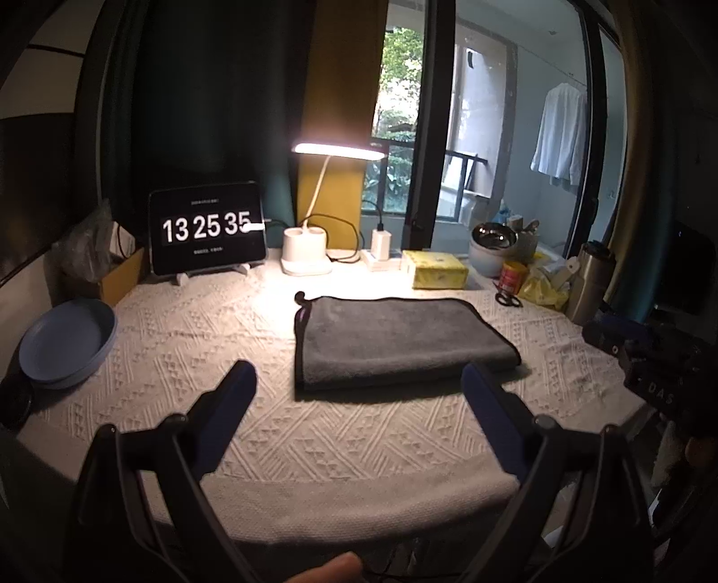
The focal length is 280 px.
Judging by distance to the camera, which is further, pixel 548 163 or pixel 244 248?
pixel 548 163

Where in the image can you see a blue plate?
(63, 345)

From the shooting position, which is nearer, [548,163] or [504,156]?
[548,163]

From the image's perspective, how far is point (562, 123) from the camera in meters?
1.269

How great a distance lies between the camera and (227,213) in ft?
1.696

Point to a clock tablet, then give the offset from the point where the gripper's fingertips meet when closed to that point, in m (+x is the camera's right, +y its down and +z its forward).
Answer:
(207,233), offset (-0.305, -0.149, 0.363)

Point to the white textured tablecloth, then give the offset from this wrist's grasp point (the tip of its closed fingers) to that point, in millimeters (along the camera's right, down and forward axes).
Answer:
[189, 341], offset (-232, 37, 195)

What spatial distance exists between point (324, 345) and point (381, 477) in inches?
7.35

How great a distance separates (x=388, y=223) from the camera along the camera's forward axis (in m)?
2.343

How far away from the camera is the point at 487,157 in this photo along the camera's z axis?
2.138 meters

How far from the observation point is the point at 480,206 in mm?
2244

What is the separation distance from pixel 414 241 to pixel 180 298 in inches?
19.83

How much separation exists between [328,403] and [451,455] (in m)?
0.141

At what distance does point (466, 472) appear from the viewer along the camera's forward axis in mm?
203

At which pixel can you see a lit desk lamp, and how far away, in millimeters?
(310, 256), 577 millimeters

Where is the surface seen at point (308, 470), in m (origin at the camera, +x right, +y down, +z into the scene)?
(-0.042, 0.160, 0.203)

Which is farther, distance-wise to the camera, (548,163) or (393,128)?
(393,128)

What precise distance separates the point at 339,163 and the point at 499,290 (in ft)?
1.454

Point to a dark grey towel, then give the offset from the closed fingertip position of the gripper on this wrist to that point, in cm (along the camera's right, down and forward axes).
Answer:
(395, 337), offset (5.5, 3.2, 24.9)

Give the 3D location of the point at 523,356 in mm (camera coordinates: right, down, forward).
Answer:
(260, 104, 364)

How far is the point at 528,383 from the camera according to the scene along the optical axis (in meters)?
0.311

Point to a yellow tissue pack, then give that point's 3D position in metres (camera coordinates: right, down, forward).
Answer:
(438,274), at (0.163, -0.031, 0.533)

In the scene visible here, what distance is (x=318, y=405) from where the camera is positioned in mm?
273
